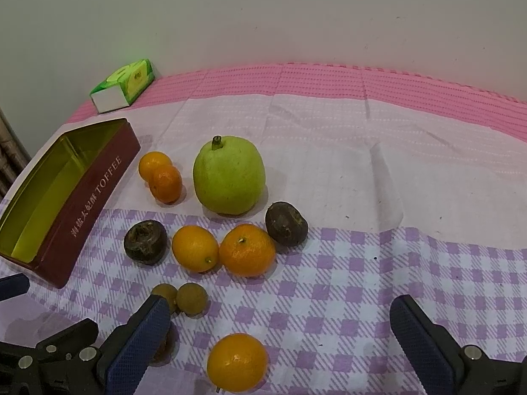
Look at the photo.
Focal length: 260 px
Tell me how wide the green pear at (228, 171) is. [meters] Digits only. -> 0.060
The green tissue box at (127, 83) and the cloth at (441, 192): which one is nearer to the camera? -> cloth
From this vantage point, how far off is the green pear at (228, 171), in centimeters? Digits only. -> 19.9
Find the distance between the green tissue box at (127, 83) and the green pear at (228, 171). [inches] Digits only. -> 16.0
